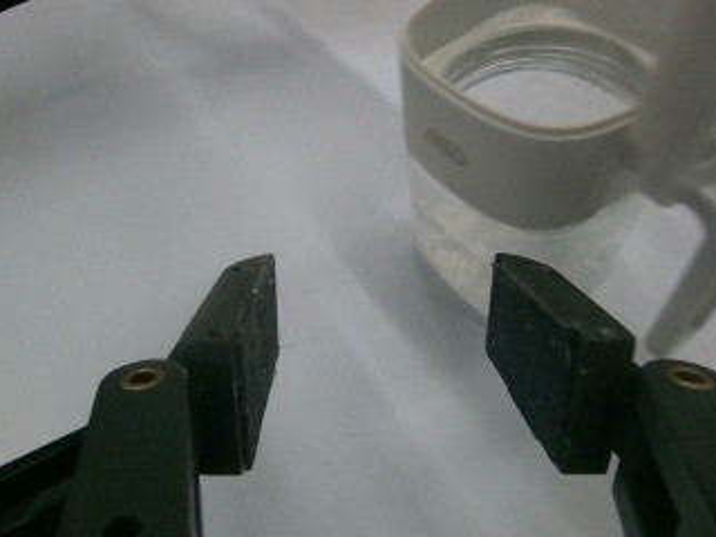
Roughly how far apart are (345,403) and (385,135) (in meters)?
0.150

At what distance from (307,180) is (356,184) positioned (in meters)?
0.028

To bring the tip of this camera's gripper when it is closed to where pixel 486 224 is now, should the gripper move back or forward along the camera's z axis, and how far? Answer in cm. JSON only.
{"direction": "forward", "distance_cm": 4.0}

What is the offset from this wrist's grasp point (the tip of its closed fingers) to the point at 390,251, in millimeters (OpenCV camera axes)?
(9, -14, 112)

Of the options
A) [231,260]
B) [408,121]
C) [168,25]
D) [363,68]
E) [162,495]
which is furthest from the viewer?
[168,25]

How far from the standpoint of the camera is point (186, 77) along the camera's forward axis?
1.075 ft

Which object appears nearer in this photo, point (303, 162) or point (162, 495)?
point (162, 495)

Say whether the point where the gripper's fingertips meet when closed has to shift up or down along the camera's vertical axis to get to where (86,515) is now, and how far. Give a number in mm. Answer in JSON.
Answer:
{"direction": "down", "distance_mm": 18}

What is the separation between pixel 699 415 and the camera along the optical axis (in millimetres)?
60

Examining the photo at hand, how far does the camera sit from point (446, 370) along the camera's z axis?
19.0 cm

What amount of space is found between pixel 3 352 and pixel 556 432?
0.253 meters

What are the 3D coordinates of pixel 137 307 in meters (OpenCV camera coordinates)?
(-0.106, 0.019, 0.230)

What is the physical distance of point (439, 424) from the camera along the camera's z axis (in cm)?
17.9

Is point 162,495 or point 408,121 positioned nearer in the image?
point 162,495

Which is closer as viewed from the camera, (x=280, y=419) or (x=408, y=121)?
(x=408, y=121)

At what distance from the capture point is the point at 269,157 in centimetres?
27.2

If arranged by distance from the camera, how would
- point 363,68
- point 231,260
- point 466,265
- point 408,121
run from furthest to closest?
point 363,68
point 231,260
point 466,265
point 408,121

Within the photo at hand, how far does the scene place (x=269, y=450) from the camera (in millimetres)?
183

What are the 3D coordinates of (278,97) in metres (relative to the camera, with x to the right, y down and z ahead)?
(-0.049, -0.107, 0.301)

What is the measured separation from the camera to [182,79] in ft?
1.074

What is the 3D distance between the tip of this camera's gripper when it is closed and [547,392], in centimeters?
4.3

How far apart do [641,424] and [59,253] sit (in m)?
0.279

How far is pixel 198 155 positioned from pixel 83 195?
7.1 cm

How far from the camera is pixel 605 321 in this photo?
0.075m

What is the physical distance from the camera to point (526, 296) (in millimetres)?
86

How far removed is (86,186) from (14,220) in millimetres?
45

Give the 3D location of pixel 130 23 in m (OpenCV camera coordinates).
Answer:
(-0.180, -0.194, 0.378)
